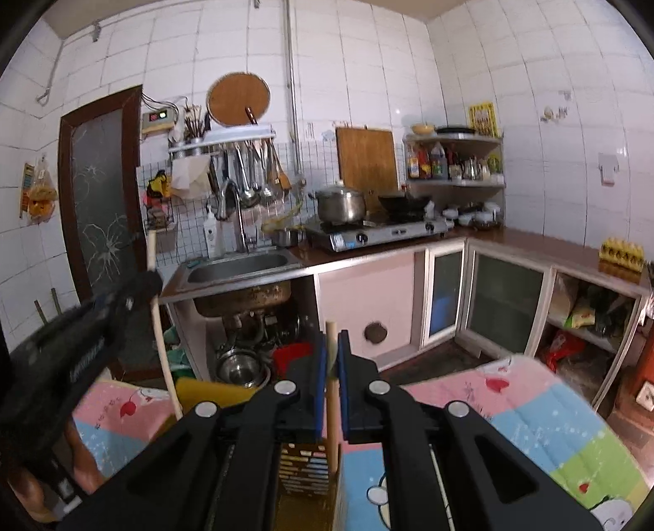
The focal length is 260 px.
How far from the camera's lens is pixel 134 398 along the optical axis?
0.30 metres

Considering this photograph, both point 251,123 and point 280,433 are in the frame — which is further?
point 251,123

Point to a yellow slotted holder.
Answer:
(306, 469)

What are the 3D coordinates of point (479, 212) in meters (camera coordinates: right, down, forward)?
(1.032, -0.362, 1.503)

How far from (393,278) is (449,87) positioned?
5.856 ft

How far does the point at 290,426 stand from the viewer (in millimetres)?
63

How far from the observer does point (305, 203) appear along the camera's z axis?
1.48 meters

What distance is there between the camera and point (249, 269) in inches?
41.37

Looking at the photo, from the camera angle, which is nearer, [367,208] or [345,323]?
[345,323]

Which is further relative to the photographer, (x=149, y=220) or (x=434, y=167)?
(x=434, y=167)

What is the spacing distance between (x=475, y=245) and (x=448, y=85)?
1507 millimetres

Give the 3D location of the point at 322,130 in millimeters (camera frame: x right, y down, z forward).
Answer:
(-31, -838, 1446)

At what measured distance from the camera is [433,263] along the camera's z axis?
1.25m

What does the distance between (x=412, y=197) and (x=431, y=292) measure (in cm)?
51.6

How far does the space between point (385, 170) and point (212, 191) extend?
44.11 inches

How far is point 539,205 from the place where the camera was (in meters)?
1.24

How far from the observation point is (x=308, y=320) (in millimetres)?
1205

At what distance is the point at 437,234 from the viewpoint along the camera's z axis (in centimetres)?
134.4
